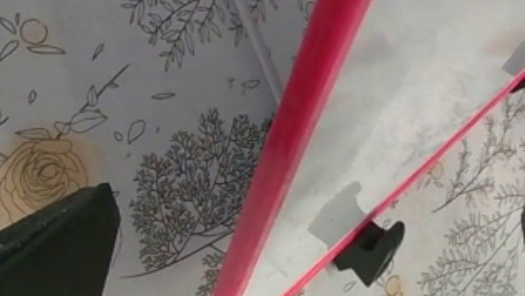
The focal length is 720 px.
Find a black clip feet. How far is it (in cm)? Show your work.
Position in the image: (367, 253)
Edges: (353, 271), (399, 221)
Apparent size = √((399 − 353)² + (271 − 221)²) = 68 px
Real size ≈ 2.6 cm
Depth = focal length × real size / apparent size = 720 × 2.6 / 68 = 27.5 cm
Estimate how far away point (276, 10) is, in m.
0.27
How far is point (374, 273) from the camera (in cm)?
27.7
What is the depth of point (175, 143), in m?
0.24
